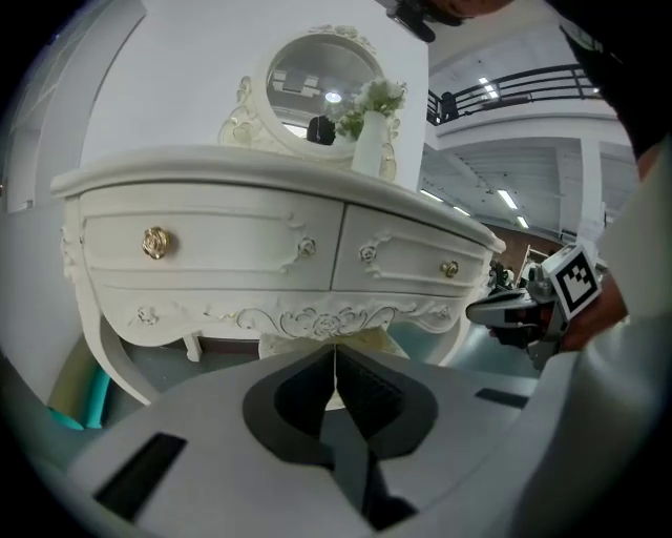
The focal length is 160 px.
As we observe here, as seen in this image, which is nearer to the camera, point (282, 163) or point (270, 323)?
point (282, 163)

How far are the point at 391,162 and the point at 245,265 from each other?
65.3 centimetres

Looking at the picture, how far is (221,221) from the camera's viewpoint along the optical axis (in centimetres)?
13.1

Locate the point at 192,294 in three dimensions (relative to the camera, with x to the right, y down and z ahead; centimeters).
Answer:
(-15.9, 2.9, 14.4)

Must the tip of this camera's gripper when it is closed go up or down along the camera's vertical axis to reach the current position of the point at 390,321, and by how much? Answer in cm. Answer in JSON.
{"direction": "down", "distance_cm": 2.8}

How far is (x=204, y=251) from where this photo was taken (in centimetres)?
13.7

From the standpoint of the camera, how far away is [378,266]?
0.20 metres

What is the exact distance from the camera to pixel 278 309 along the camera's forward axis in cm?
18.1

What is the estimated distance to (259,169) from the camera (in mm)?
117

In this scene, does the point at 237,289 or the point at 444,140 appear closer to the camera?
the point at 237,289

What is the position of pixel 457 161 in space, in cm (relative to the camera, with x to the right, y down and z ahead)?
(228.9, -199.6, 216.8)

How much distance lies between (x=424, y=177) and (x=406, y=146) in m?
3.97

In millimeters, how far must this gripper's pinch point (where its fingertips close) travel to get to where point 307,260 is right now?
96

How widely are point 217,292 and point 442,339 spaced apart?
0.59m

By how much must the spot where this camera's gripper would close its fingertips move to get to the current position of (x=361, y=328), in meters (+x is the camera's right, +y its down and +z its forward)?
(0.033, 0.034, 0.112)

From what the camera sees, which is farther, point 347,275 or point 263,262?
point 347,275

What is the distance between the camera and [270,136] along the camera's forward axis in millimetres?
394

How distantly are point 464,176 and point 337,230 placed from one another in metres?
4.11

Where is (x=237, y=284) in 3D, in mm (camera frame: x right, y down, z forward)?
(-104, 17, 158)

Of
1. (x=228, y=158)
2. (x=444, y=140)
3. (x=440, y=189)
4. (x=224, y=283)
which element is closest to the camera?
(x=228, y=158)

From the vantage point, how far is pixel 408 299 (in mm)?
234

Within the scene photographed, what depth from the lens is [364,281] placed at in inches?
7.88

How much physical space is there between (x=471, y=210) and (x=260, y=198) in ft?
21.22

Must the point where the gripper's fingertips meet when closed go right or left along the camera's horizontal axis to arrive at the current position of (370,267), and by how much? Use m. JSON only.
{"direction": "right", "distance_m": 0.037}

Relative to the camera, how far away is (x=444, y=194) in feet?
12.59

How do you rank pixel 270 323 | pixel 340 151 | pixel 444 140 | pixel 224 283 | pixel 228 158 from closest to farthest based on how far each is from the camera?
pixel 228 158 → pixel 224 283 → pixel 270 323 → pixel 340 151 → pixel 444 140

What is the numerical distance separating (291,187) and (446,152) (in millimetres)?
3268
